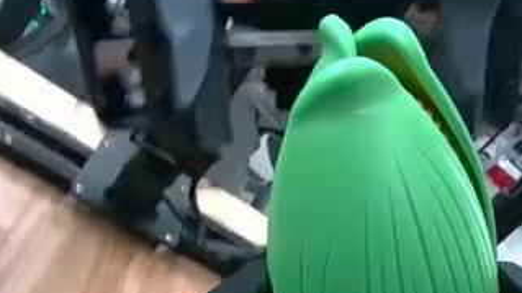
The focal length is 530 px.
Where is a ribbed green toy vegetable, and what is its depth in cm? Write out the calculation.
Position in the image: (380, 252)
Edge pixels: (267, 258), (494, 246)
Size in the image = sqrt((494 - 267)^2 + (258 - 246)^2) = 227 px
Physical size ≈ 3.8 cm
Distance = focal length * physical size / size in the image = 530 * 3.8 / 227 = 8.9 cm
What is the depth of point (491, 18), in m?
0.167
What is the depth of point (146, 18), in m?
0.164
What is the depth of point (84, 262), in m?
0.525
